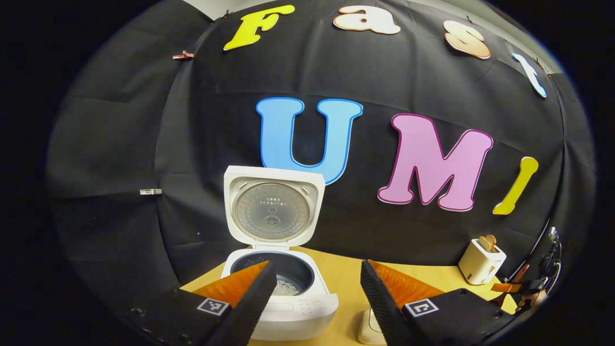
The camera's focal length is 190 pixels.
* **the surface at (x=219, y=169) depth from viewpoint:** 69.1 cm
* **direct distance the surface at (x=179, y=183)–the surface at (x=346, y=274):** 81.6 cm
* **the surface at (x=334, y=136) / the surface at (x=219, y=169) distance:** 47.6 cm
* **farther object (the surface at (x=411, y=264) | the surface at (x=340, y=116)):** The surface at (x=411, y=264)
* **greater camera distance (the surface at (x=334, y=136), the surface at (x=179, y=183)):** The surface at (x=179, y=183)
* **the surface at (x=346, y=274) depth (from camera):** 59.5 cm
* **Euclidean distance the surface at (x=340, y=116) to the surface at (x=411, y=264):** 71.0 cm
